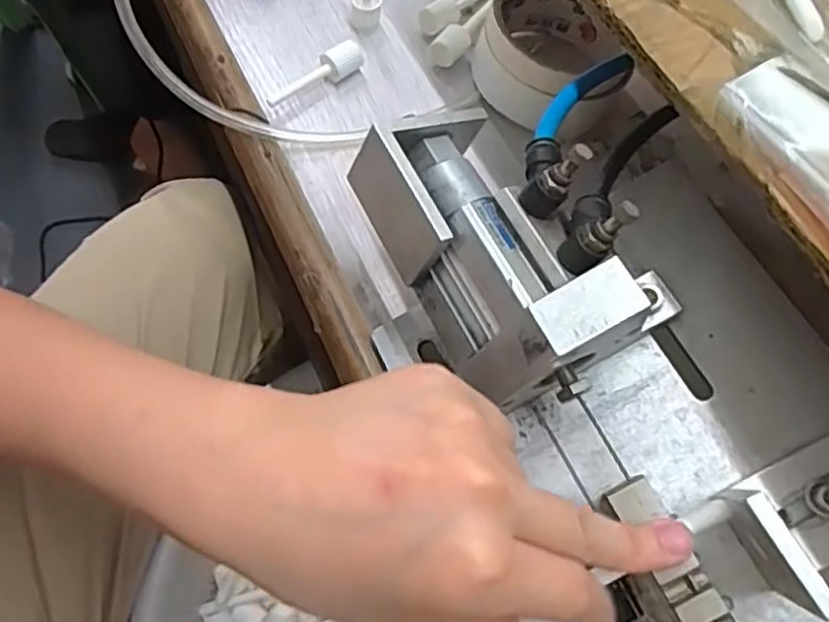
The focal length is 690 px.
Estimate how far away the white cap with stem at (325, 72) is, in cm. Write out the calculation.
Opposite edges: (269, 105), (363, 50)
True size ≈ 6.4 cm
Size in pixels = √((363 − 269)² + (105 − 50)²) = 109 px
Depth = focal length × true size / size in pixels = 690 × 6.4 / 109 = 40.5 cm
